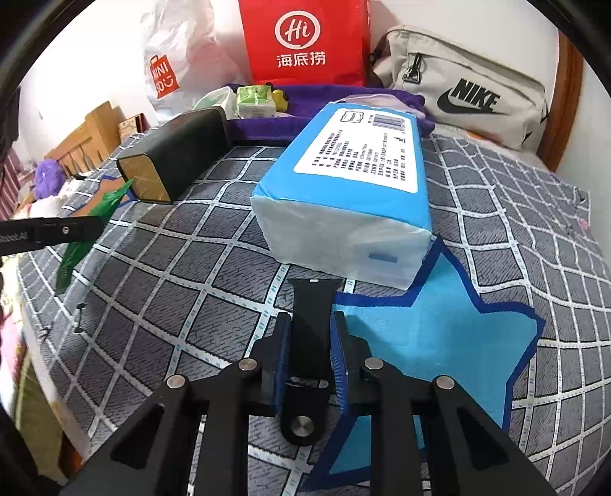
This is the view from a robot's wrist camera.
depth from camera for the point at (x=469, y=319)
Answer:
4.4 inches
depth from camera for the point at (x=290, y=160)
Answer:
4.9 inches
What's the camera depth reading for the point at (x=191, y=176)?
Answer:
8.5 inches
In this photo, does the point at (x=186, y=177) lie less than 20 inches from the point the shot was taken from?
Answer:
yep
